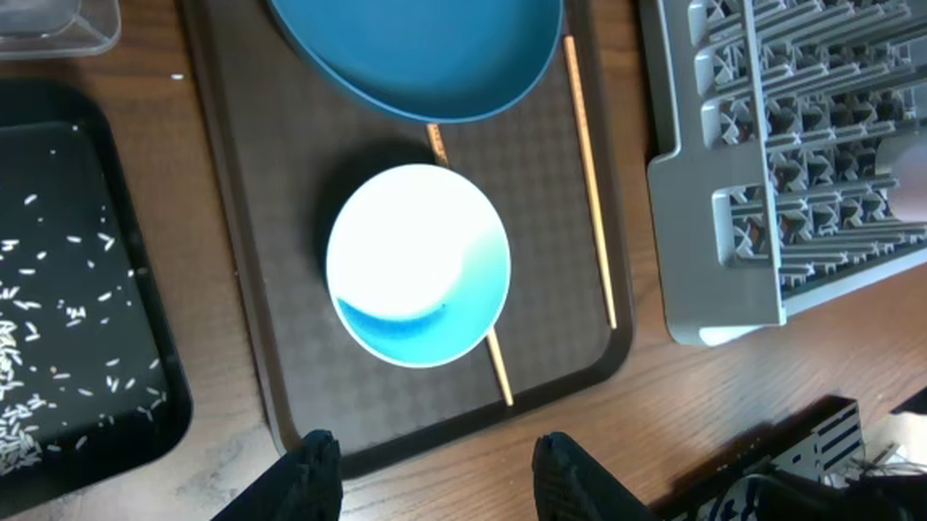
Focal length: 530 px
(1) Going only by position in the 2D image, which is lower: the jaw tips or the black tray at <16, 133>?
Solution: the jaw tips
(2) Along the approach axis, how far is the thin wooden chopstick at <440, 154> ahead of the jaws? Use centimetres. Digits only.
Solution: 29.9
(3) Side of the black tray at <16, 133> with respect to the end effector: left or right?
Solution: left
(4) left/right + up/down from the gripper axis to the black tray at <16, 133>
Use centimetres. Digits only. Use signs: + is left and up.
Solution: (21.0, 2.1)
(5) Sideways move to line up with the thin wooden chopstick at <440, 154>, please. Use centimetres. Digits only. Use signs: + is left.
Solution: -0.3
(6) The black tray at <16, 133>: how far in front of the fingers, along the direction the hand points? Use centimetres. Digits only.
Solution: 19.3
